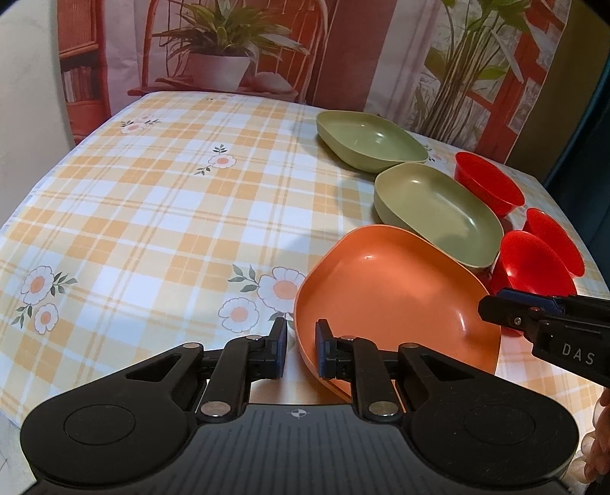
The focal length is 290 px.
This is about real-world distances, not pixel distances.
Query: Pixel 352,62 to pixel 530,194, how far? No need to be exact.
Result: about 48cm
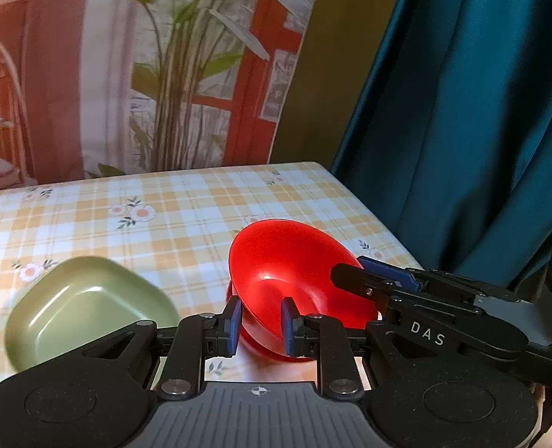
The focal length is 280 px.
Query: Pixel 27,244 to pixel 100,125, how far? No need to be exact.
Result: about 26cm
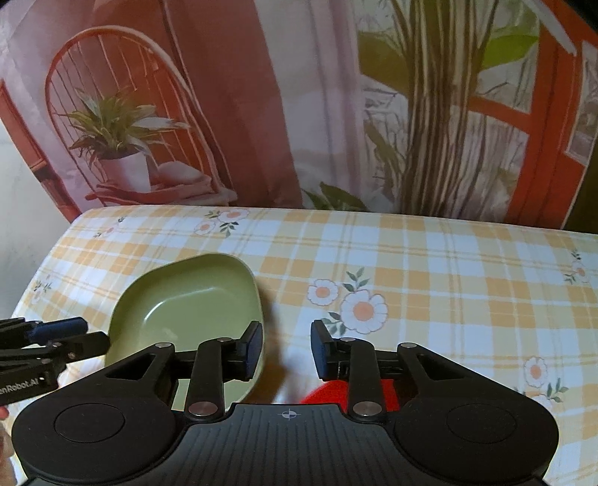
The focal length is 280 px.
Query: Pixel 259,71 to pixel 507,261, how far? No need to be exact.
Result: about 34cm
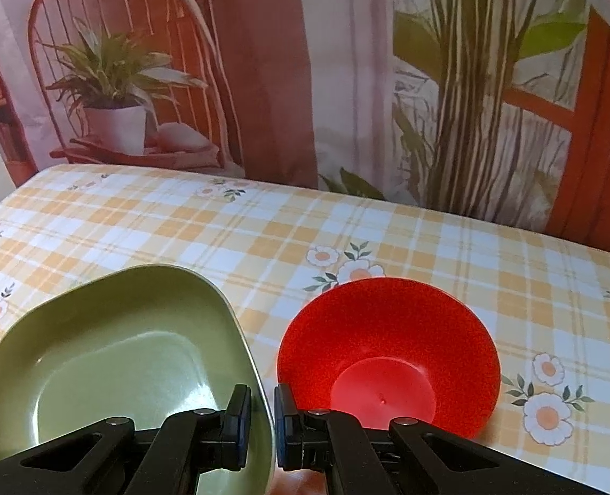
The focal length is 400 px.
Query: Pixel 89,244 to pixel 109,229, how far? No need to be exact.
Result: about 3cm
